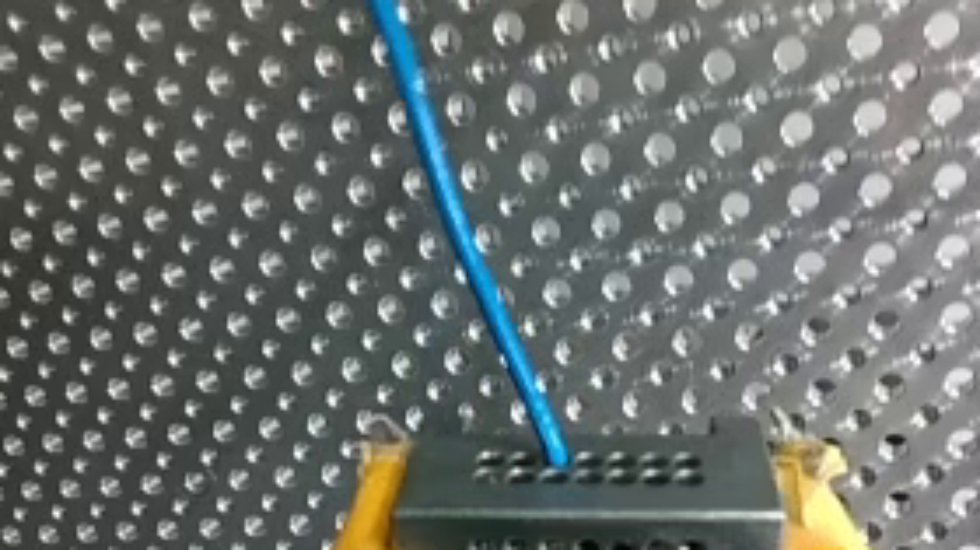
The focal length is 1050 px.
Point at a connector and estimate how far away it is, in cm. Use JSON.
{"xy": [582, 506], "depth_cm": 11.0}
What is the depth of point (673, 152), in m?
0.31
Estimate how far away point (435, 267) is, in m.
0.35
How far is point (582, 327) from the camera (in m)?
0.34
